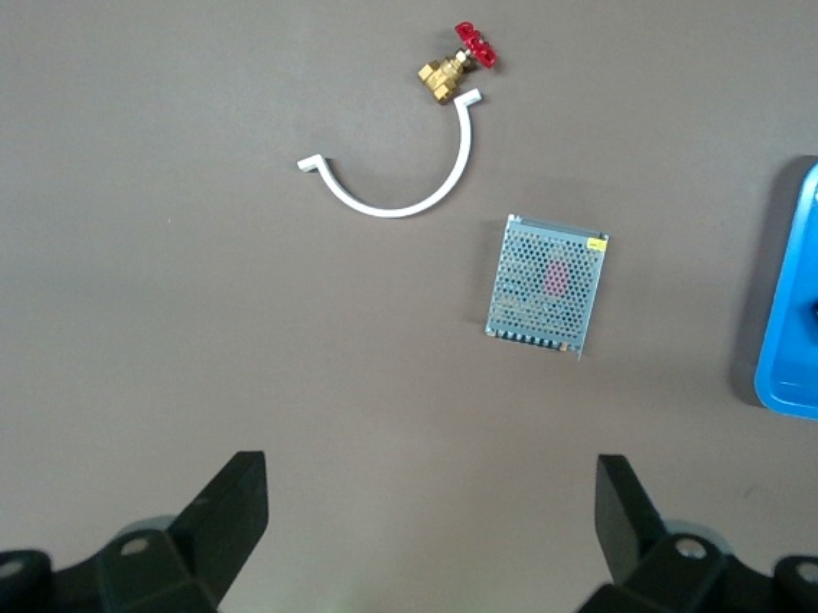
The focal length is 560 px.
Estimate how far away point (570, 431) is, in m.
0.615
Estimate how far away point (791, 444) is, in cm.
60.0
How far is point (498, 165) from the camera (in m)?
0.578
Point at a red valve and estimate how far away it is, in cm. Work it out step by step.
Pixel: (469, 35)
Edges: (459, 23), (494, 64)
Size in pixels = √((494 − 459)² + (64 − 23)²) = 54 px
Real size ≈ 4.9 cm
Distance = focal length × real size / size in pixels = 560 × 4.9 / 54 = 50.8 cm
